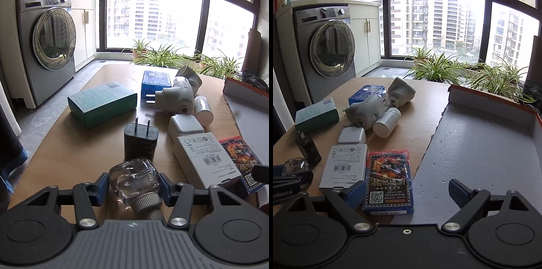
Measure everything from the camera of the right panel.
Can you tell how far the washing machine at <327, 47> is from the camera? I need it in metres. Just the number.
0.93
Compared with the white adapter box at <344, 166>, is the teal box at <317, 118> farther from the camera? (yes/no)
yes
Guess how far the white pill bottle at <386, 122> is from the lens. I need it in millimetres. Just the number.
257
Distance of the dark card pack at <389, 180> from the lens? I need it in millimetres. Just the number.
169
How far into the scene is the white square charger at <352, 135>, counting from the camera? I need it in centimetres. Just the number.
23
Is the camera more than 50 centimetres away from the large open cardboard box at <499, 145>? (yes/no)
no
